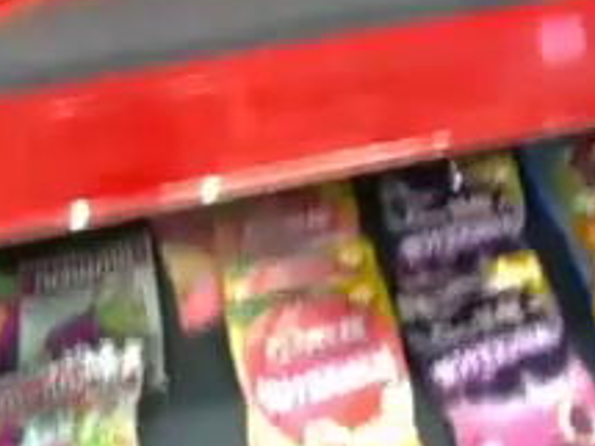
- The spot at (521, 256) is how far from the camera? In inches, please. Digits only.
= 27.2
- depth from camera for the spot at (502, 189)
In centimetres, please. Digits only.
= 72.7
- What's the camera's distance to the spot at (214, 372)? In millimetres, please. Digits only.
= 644
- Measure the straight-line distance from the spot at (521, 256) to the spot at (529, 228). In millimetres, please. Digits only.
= 31
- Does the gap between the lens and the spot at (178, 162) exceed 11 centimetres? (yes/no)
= yes
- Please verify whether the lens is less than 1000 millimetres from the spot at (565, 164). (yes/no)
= yes
